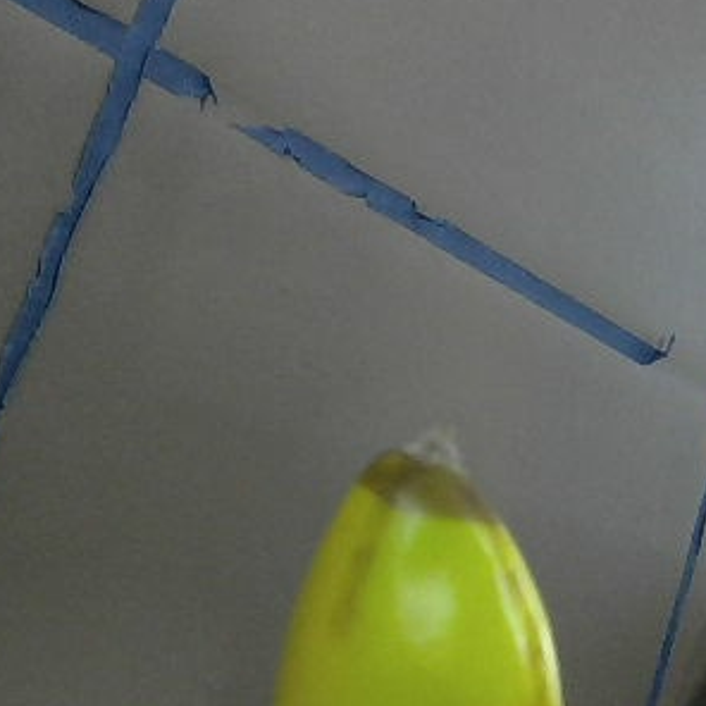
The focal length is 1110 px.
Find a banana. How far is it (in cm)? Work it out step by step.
Location: (420, 678)
Endpoints: (294, 610), (542, 610)
Size in the image = 542 - 294 = 248 px
Physical size ≈ 3.3 cm
Depth = focal length × physical size / size in the image = 1110 × 3.3 / 248 = 14.8 cm
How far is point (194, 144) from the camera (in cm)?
32.0
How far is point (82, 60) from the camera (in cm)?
29.3
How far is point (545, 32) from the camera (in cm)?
42.7
